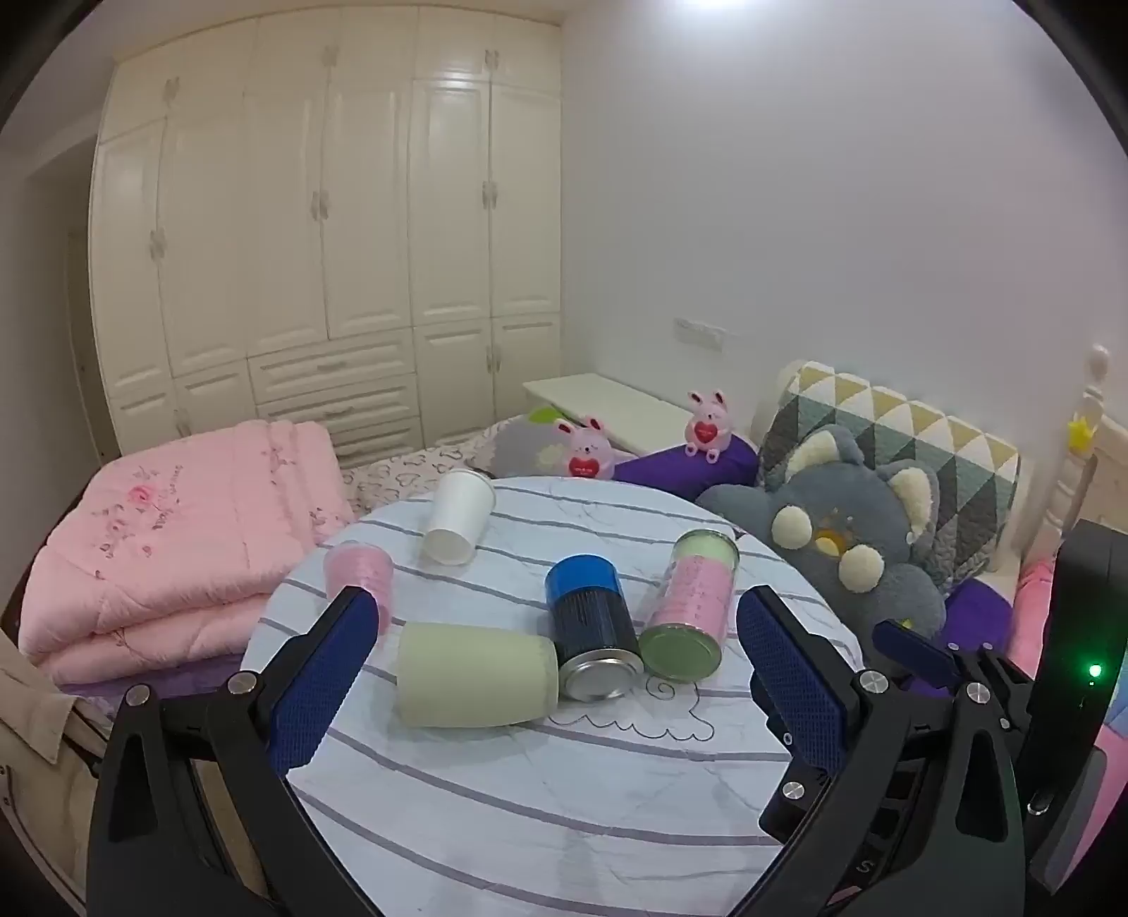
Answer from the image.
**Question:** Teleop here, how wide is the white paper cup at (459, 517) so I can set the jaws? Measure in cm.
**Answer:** About 6.0 centimeters

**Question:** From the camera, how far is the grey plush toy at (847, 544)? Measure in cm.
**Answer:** About 69.1 centimeters

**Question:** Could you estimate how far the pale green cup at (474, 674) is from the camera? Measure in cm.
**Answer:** About 24.9 centimeters

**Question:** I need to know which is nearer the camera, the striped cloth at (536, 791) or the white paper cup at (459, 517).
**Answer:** The striped cloth

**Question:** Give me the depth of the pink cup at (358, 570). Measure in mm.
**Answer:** About 341 millimeters

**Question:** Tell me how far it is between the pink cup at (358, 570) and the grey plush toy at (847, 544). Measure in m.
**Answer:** About 0.814 meters

